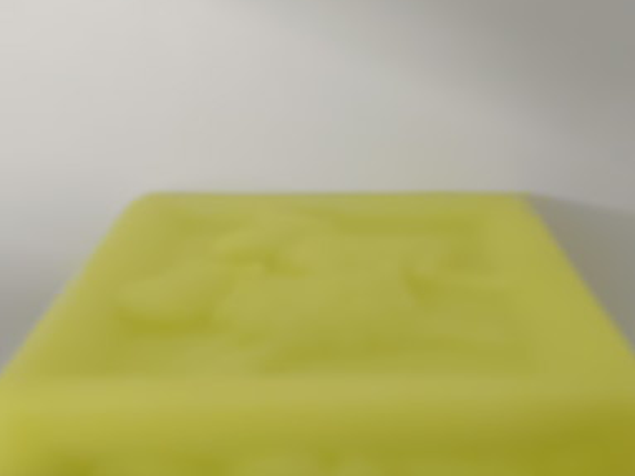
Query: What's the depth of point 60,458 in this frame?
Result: 7 centimetres
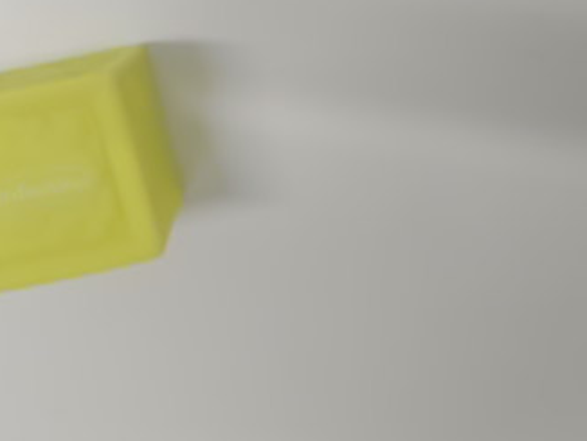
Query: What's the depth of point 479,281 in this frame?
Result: 31 centimetres
